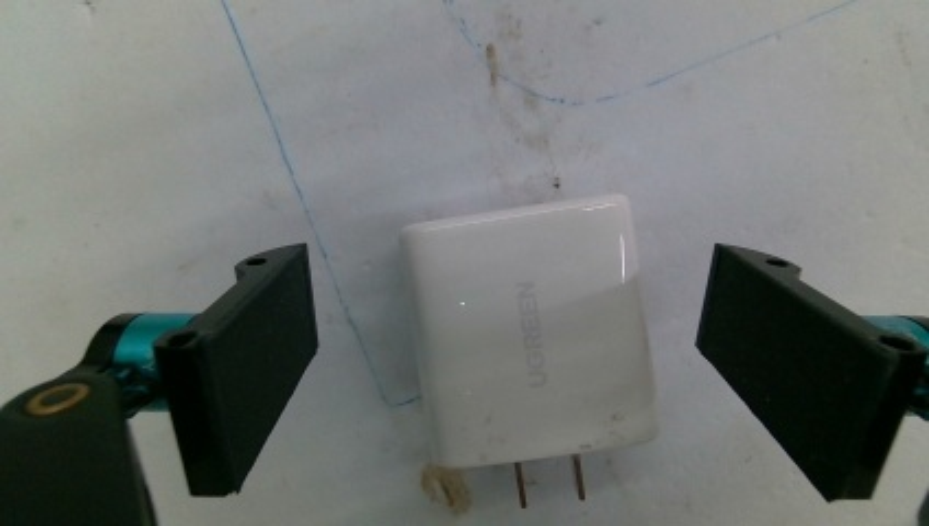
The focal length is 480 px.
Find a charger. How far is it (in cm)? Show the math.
Pixel: (533, 360)
Edges: (513, 208), (547, 456)
Size in the image = sqrt((547 - 513)^2 + (456 - 208)^2) = 250 px
Physical size: about 4.8 cm
Distance = focal length * physical size / size in the image = 480 * 4.8 / 250 = 9.2 cm
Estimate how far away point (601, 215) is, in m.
0.090
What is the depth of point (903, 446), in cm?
11.6
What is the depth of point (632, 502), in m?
0.119
